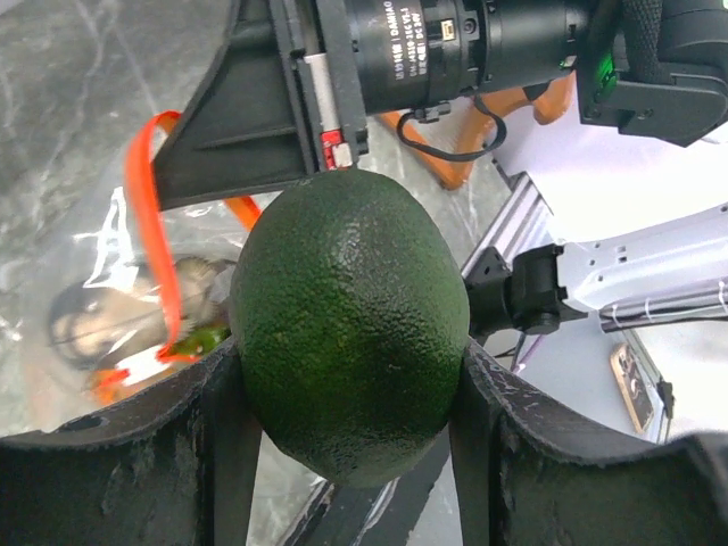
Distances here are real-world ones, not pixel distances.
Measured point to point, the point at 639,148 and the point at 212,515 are 74.9 centimeters apart.
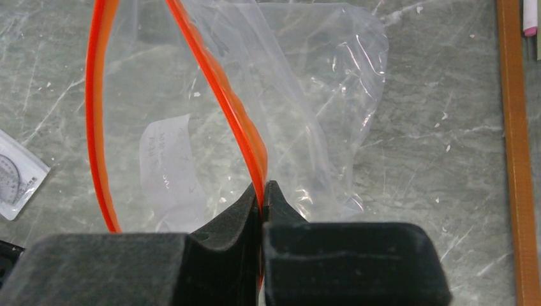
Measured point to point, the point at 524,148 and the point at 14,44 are 67.2 centimeters apart.
